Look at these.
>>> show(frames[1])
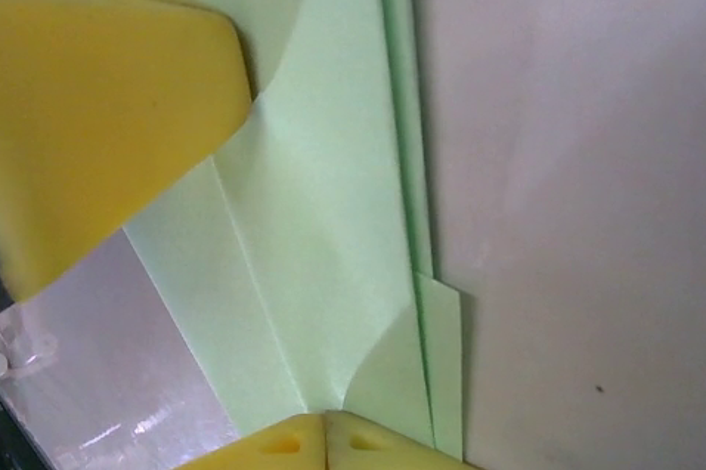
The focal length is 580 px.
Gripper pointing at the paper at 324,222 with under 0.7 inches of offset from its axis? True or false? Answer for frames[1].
False.

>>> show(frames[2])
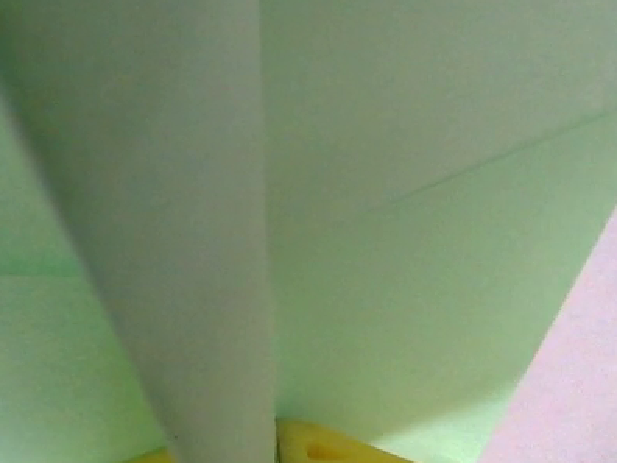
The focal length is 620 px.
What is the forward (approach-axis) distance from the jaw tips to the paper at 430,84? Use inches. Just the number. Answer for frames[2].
0.4

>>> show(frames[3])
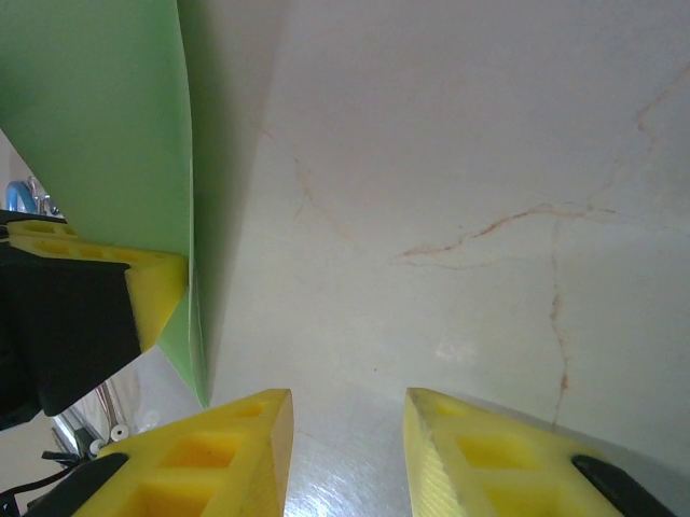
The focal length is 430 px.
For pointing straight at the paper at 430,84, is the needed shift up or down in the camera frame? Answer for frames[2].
up

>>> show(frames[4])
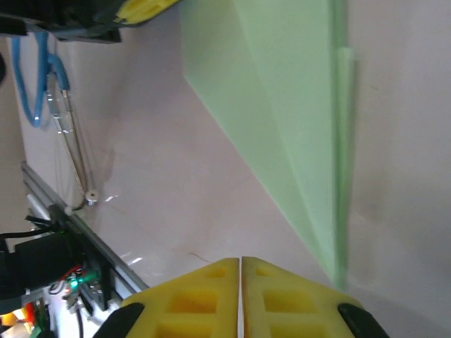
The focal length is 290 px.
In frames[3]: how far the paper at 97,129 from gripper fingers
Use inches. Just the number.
5.3

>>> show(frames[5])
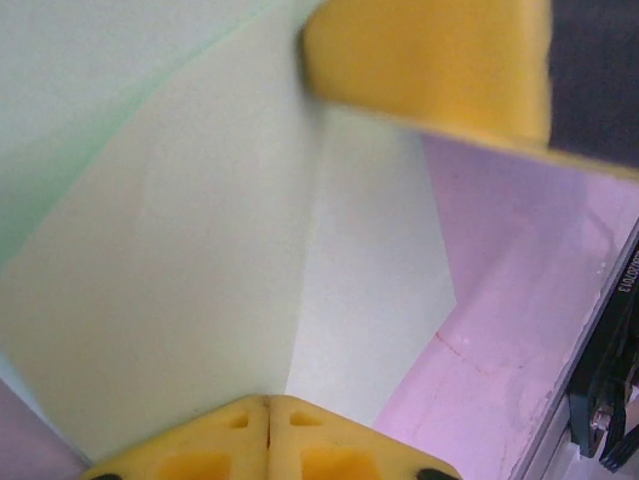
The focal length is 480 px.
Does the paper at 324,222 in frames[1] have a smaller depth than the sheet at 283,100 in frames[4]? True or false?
True.

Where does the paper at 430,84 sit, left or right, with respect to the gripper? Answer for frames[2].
right

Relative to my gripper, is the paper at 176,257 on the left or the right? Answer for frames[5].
left

